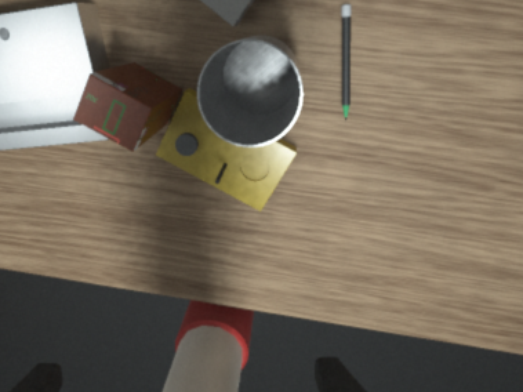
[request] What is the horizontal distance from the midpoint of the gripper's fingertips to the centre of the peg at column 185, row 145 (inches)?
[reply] 3 in.
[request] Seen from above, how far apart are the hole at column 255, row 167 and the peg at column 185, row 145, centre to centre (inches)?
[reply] 3 in.
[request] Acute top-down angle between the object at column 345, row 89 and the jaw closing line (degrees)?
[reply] 84 deg.
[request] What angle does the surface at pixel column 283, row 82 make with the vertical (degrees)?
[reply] 90 deg.
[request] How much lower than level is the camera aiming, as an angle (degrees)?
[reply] 68 deg.
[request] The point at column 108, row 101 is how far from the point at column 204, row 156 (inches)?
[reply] 5 in.
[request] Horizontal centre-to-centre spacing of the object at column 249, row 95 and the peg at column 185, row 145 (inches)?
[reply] 4 in.
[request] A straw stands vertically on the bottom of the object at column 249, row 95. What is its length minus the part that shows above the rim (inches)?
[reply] 4 in.
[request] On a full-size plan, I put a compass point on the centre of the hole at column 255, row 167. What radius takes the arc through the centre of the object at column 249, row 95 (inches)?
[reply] 3 in.
